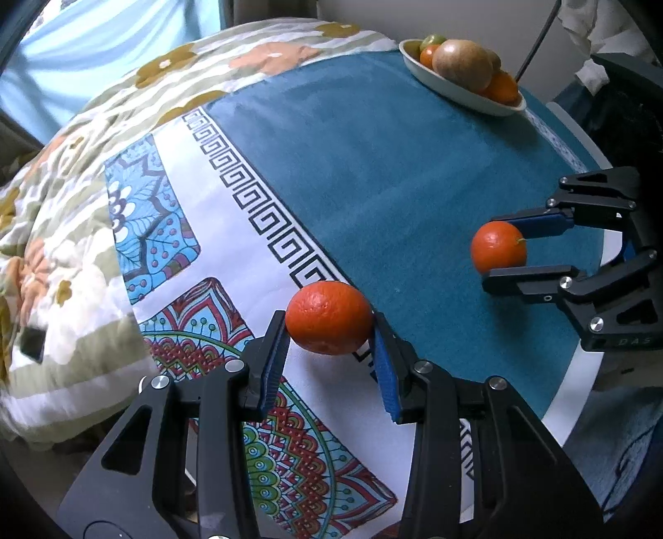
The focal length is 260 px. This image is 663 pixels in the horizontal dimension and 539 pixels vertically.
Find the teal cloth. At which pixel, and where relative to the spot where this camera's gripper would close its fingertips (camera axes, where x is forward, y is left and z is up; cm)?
(393, 166), offset (6.3, -5.2, 10.6)

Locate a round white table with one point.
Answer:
(581, 372)

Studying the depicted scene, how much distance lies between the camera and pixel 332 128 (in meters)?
0.210

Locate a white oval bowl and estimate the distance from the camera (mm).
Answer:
(451, 89), 224 mm

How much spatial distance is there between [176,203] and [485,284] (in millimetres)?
216

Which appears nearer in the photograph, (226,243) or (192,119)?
(226,243)

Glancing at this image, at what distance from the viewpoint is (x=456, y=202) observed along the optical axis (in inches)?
7.22

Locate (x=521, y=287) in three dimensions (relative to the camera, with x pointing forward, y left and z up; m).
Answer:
(0.103, -0.098, -0.017)

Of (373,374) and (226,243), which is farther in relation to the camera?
(226,243)

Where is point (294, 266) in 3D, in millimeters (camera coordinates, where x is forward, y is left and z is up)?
(154, 22, -8)

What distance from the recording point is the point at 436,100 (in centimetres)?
24.7

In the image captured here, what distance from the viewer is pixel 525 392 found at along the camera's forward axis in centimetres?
12.1

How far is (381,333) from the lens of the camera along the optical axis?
0.323 ft

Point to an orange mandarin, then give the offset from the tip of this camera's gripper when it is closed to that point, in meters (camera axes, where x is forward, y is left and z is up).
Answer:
[330, 317], offset (-0.032, 0.000, 0.010)

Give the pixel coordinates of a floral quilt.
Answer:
(83, 207)

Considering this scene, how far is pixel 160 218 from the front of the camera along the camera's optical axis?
0.161 meters

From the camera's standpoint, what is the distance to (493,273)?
0.379ft

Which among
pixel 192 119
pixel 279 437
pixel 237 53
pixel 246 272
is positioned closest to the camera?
pixel 279 437

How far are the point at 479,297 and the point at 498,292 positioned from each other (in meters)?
0.035

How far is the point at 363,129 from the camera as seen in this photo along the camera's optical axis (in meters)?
0.212

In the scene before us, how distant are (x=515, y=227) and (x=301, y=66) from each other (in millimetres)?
308

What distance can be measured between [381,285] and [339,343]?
0.061 meters
